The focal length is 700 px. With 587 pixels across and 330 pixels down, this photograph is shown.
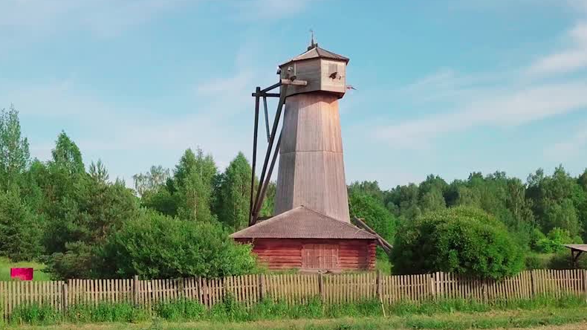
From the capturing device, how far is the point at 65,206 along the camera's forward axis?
29.5 meters

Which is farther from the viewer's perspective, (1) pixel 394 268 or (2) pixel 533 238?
(2) pixel 533 238

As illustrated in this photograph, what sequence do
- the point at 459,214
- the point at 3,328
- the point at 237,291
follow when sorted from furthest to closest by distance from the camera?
the point at 459,214, the point at 237,291, the point at 3,328

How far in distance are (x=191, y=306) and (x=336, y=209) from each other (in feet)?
64.7

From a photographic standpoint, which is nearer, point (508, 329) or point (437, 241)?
point (508, 329)

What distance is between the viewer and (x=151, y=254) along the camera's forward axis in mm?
18604

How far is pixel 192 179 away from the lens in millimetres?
66008

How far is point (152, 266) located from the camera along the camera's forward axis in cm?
1876

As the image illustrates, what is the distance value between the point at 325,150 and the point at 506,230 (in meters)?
15.7

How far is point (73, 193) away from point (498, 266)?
765 inches

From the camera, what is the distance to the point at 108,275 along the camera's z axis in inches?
777

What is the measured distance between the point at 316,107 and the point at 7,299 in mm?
23124

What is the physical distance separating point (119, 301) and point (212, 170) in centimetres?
5358

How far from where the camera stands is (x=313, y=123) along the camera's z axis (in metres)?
37.2

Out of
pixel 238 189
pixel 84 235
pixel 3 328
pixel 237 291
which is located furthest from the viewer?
pixel 238 189

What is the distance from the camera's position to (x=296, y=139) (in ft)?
122

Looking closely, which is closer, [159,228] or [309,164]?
[159,228]

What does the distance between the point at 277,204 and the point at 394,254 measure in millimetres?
14824

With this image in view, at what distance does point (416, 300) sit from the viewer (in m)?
20.4

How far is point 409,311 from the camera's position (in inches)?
778

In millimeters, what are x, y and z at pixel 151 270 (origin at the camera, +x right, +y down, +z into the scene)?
(-3826, 2842, 18536)

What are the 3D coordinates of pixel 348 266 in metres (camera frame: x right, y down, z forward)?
(2.69, 5.04, 34.79)

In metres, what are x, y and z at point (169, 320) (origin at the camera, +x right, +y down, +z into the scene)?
(-3.19, 4.00, 17.57)
